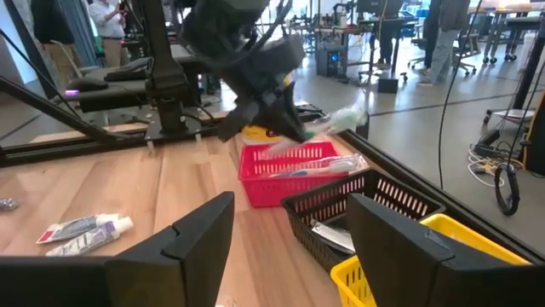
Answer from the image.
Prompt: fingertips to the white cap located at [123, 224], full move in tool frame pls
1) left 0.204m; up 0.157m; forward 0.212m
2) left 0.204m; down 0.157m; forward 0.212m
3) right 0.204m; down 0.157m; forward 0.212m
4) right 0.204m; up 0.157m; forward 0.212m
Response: 2) left 0.204m; down 0.157m; forward 0.212m

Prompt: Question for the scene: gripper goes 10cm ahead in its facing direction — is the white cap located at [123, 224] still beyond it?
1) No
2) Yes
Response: 2) Yes

